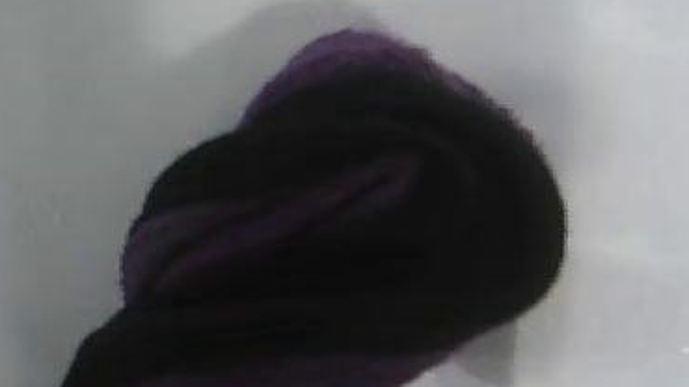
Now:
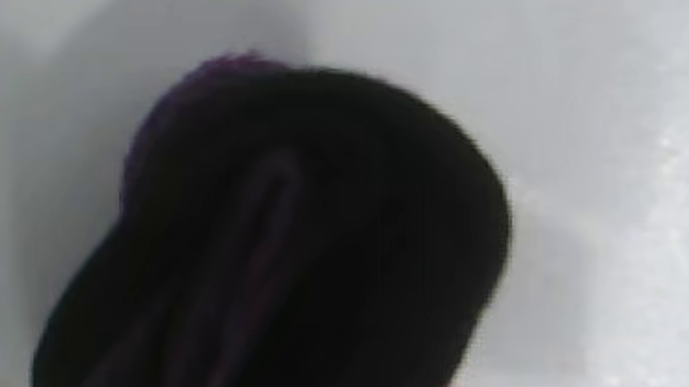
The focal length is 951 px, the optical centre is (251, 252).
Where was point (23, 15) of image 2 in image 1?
out of view
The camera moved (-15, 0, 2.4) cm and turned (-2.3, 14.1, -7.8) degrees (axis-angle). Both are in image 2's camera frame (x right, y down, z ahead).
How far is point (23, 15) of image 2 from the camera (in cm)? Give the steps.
Same point in image 1: out of view, so can't triangulate
Depth ≈ 12.1 cm
